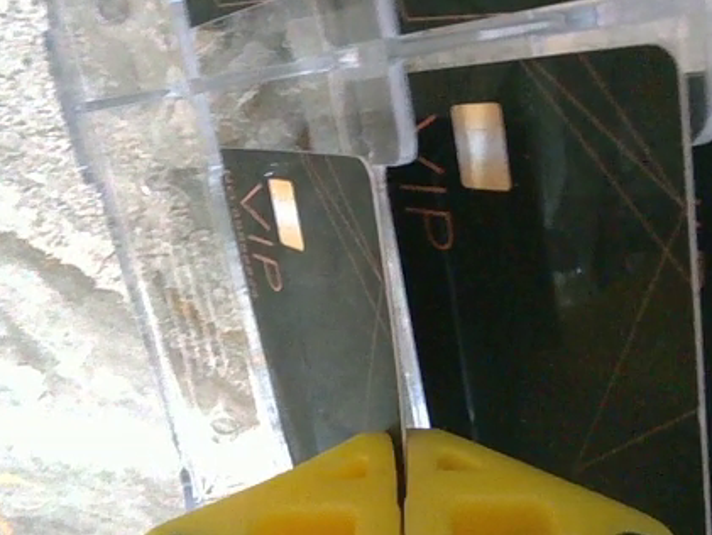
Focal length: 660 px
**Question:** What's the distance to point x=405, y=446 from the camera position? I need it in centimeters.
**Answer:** approximately 8.7cm

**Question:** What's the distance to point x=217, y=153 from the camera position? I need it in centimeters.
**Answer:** approximately 14.5cm

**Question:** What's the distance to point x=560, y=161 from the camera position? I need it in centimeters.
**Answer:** approximately 8.0cm

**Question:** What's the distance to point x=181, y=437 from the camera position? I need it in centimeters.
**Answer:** approximately 16.5cm

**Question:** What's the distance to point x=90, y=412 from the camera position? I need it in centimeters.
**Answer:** approximately 16.1cm

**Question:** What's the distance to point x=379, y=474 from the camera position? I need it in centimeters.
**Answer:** approximately 7.9cm

